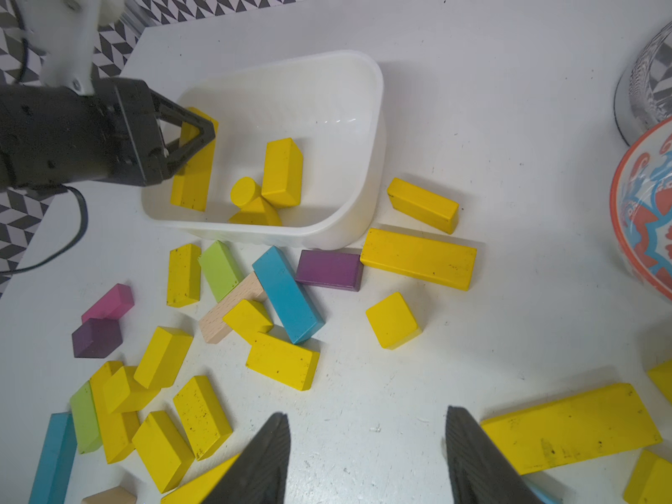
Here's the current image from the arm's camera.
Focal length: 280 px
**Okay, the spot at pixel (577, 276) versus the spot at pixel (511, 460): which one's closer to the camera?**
spot at pixel (511, 460)

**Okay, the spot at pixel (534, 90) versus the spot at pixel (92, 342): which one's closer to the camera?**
spot at pixel (534, 90)

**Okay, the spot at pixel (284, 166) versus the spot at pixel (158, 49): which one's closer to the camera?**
spot at pixel (284, 166)

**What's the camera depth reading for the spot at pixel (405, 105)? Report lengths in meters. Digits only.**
0.300

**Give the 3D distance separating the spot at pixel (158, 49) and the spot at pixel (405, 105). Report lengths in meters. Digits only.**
0.497

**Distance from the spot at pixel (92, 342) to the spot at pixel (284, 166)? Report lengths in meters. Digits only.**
0.276

